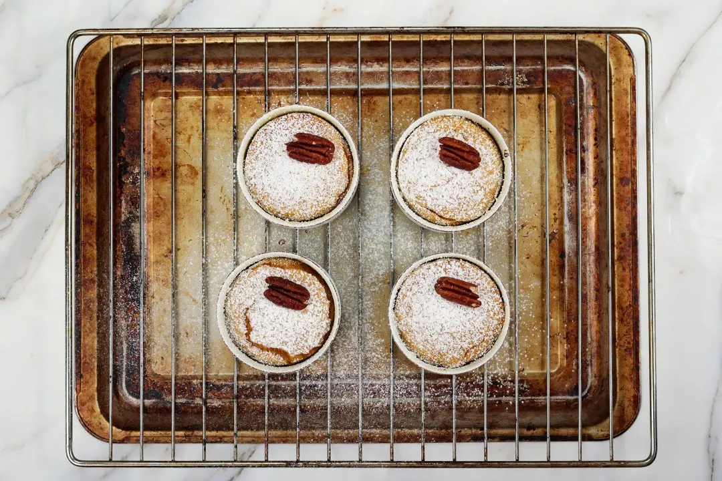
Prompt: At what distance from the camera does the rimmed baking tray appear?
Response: 59.3 cm

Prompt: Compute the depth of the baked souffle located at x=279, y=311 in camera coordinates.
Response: 53.9 cm

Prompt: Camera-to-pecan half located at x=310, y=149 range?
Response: 53.5 cm

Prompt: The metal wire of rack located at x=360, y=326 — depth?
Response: 58.4 cm

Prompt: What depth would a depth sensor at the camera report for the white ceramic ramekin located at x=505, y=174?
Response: 54.0 cm

